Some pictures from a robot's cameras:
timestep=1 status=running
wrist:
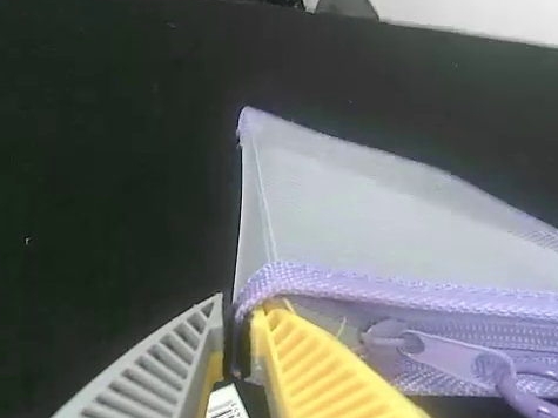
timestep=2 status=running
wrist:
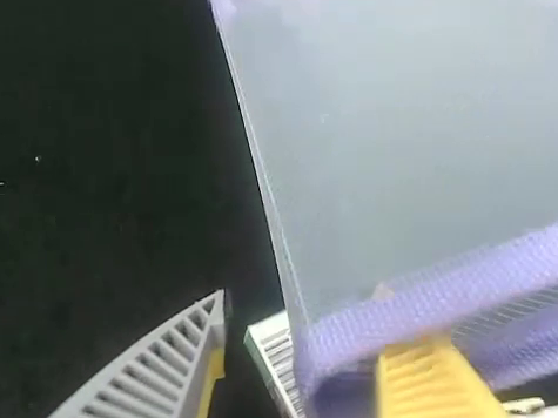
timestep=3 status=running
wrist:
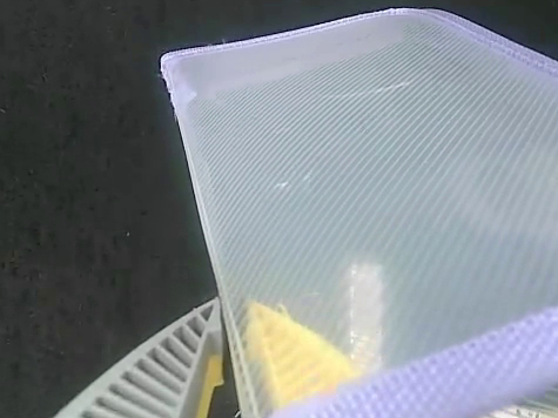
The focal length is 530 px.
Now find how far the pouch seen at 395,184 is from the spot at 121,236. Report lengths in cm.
16
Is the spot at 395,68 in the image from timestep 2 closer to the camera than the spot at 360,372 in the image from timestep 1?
No
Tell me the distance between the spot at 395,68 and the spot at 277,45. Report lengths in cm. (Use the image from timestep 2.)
6
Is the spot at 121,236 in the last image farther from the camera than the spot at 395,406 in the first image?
Yes
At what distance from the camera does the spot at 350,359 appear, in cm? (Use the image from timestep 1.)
11
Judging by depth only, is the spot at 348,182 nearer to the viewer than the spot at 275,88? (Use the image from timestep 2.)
Yes
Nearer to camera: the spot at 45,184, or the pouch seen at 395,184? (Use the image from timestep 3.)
pouch seen at 395,184
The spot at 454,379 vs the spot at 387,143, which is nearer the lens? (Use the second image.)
spot at 454,379
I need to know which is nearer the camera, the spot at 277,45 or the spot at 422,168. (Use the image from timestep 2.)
spot at 422,168
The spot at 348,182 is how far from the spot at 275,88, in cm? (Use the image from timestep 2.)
7
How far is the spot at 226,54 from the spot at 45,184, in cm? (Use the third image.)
13
